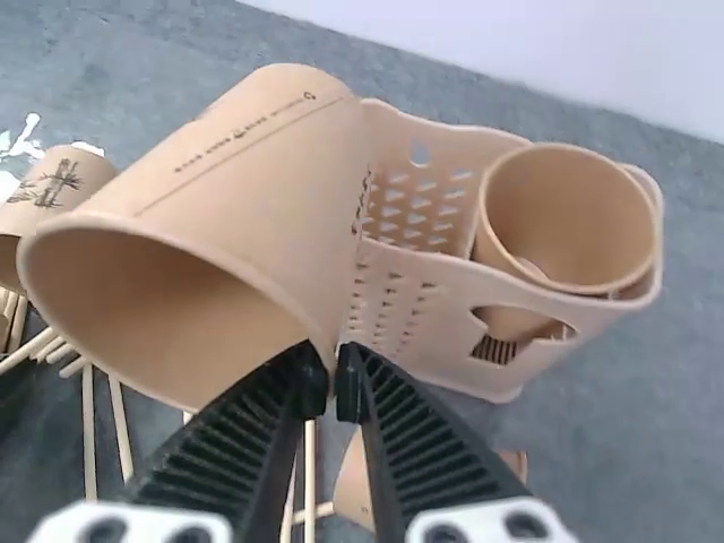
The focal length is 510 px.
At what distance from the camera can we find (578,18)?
1.410ft

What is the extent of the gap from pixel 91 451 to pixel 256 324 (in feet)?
0.678

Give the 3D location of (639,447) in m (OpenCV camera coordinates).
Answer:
(0.173, 0.114, 0.333)

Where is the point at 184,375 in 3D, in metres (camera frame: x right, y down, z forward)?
(-0.057, 0.031, 0.154)

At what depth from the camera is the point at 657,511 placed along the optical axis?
12.37 inches

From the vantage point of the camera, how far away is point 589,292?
0.684 ft

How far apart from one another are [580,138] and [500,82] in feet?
0.309

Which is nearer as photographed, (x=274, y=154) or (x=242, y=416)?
(x=242, y=416)

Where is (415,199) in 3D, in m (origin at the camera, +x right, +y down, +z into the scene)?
(0.024, -0.042, 0.292)

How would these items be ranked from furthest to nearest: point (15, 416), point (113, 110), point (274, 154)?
point (113, 110), point (15, 416), point (274, 154)

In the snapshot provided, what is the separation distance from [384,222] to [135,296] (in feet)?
0.622

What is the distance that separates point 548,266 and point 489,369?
0.069m

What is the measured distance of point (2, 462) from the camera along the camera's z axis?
298 millimetres

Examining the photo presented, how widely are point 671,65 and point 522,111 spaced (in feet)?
0.415

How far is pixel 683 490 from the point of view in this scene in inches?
12.66

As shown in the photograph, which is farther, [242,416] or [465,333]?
[465,333]

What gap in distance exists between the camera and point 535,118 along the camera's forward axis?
47.2 centimetres

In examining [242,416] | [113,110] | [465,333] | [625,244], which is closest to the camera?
[242,416]

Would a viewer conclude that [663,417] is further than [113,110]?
No

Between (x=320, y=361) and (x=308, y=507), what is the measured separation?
0.685ft

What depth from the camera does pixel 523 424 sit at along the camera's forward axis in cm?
33.3

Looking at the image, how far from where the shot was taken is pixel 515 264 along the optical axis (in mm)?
206

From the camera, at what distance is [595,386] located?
1.149 ft
